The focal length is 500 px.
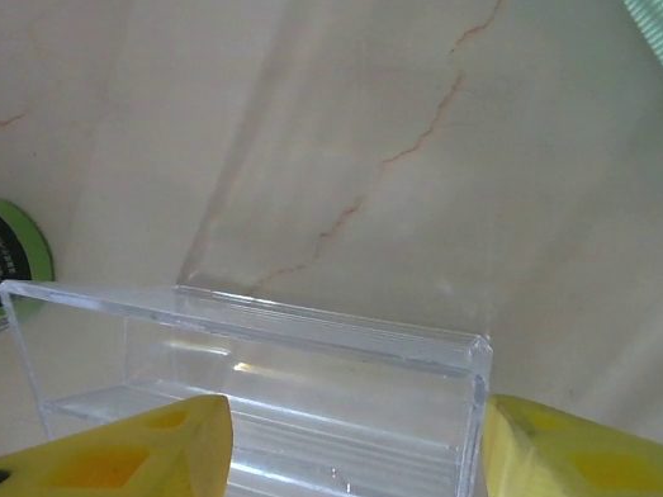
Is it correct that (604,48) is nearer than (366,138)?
Yes

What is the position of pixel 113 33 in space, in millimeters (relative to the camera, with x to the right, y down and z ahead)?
(-68, -67, 157)

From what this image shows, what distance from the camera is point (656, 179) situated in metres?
0.12

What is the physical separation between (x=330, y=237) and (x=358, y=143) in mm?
29

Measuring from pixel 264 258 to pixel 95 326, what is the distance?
0.252 ft

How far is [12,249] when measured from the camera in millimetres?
172

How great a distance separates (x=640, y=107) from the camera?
0.380 ft

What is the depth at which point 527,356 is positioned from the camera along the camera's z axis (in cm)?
13.9

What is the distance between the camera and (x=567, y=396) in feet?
0.45

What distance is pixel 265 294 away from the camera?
0.16 meters

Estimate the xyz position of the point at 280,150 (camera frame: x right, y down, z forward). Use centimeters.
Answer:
(-1.5, -2.9, 14.8)

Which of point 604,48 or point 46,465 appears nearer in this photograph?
point 46,465

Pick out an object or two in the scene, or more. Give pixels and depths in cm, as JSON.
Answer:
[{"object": "box", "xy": [289, 413], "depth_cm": 16.8}]

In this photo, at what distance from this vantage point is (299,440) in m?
0.17

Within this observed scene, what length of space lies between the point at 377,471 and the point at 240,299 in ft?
0.23

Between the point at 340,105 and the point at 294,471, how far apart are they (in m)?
0.12

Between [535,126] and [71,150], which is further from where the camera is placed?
[71,150]

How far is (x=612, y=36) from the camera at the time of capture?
0.11 m
